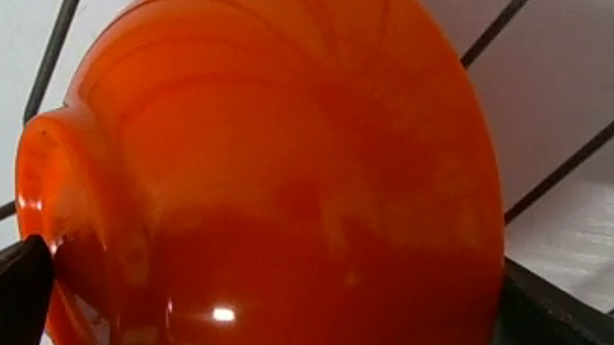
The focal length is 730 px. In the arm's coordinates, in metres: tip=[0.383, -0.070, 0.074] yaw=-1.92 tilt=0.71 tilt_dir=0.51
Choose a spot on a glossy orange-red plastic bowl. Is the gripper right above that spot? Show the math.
Glossy orange-red plastic bowl: at (260, 181)
Spot straight below the gripper: (259, 262)
Gap right in the image ≈ 0.018 m
Gap up in the image ≈ 0.032 m
Image right, in the arm's axes = (cos(yaw), sin(yaw)) = (cos(-1.92), sin(-1.92)) = (-0.342, -0.940)
Image up, in the arm's axes = (-sin(yaw), cos(yaw)) = (0.940, -0.342)
Move = gap right · image right + gap up · image up = 0.018 · (-0.342, -0.940) + 0.032 · (0.940, -0.342) = (0.024, -0.028) m
Goal = tip + move = (0.383, -0.070) + (0.024, -0.028) = (0.407, -0.098) m
Length of the move = √(0.024² + (-0.028)²) = 0.037 m
Lined up (within 0.02 m)? 0.037 ≥ 0.02, so no
